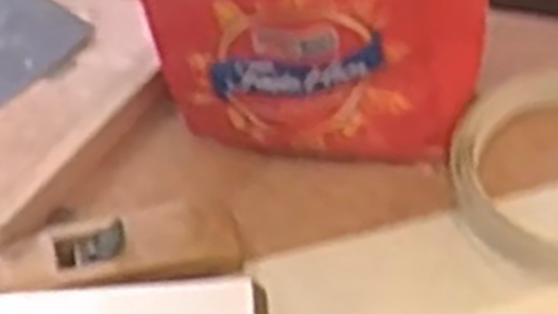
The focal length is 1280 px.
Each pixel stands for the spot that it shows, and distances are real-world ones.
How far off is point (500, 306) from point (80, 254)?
1.059ft

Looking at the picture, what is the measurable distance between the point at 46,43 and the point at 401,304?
434 mm

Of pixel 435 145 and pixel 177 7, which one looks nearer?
pixel 177 7

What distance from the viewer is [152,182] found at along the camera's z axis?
1.122 m

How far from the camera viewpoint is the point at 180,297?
932 millimetres

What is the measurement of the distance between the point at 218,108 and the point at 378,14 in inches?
6.33

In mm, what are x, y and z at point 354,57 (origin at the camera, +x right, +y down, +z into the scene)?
(58, -78, 1004)

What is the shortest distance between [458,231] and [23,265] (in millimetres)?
344

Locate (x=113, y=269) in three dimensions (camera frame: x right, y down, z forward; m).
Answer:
(-0.127, 0.086, 0.989)

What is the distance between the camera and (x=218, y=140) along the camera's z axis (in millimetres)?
1096

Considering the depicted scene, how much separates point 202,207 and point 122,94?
126 mm

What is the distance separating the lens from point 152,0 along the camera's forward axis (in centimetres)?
95.8

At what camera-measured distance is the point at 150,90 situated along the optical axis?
43.48 inches

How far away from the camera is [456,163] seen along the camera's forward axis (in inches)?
41.91

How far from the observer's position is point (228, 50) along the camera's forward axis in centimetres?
100.3

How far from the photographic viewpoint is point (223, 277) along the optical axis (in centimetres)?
96.6

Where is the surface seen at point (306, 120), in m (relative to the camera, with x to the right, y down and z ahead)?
(0.022, -0.030, 1.050)

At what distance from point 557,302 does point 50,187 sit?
1.352 feet

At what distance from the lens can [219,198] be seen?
1048 millimetres
